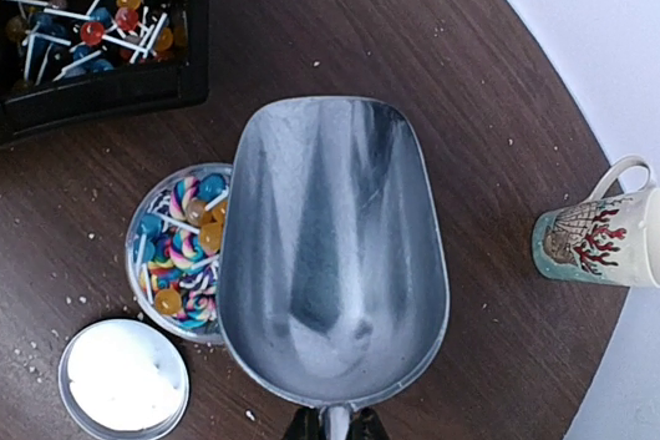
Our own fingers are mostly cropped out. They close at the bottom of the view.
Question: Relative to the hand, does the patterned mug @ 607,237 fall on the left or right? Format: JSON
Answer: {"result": "right"}

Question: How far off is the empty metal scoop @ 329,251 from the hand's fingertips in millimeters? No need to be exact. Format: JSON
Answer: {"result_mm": 51}

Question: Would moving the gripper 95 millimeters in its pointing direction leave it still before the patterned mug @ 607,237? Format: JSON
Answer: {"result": true}

